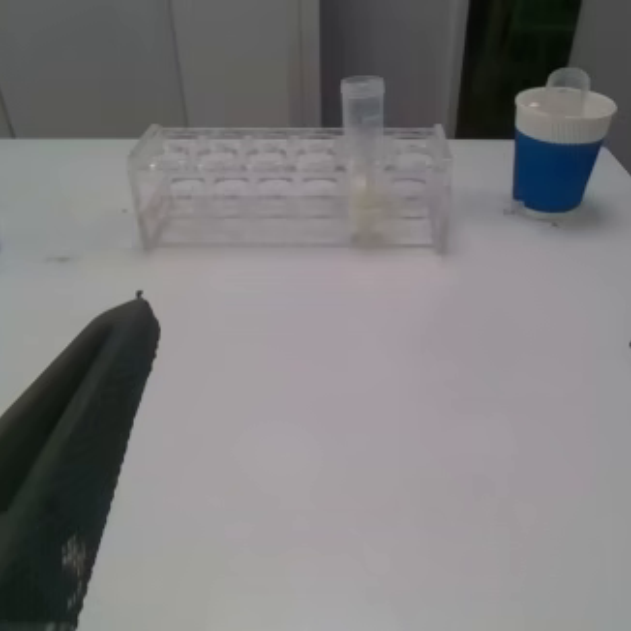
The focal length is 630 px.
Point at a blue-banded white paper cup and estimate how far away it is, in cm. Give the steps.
Location: (562, 136)
Edge pixels: (516, 151), (597, 153)
Apparent size = √((597 − 516)² + (153 − 151)²) = 81 px
Real size ≈ 6.3 cm
Distance from the camera = focal length × real size / apparent size = 630 × 6.3 / 81 = 49.0 cm
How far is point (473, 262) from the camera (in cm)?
47.8
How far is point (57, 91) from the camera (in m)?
1.354
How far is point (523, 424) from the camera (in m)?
0.346
